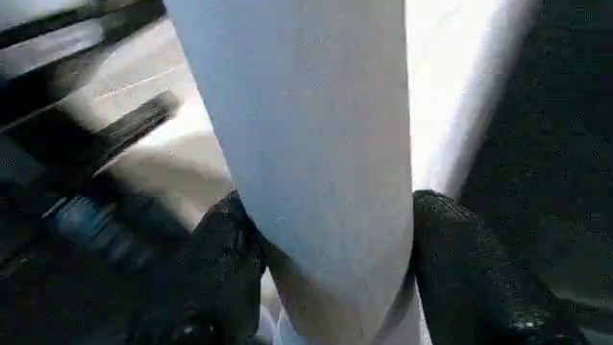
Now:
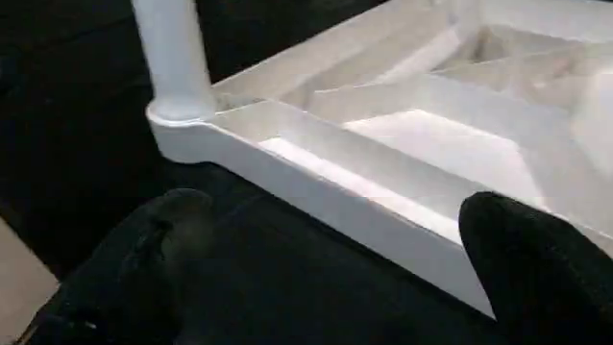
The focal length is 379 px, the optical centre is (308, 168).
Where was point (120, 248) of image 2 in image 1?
on the gripper
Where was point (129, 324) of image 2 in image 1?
on the gripper
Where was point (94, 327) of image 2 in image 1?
on the gripper
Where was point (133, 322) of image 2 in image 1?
on the gripper
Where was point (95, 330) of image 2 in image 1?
on the gripper
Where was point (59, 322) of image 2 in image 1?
on the gripper
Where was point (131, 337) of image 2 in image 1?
on the gripper
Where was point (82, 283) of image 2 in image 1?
on the gripper
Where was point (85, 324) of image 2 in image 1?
on the gripper
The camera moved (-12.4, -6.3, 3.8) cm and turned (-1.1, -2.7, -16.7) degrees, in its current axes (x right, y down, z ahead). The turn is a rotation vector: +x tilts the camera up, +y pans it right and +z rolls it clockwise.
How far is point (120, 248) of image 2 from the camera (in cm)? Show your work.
Same point in image 1: it moves with the camera, so can't triangulate
Depth by eye ≈ 7.4 cm
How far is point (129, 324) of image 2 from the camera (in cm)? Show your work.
Same point in image 1: it moves with the camera, so can't triangulate
Depth by eye ≈ 6.8 cm
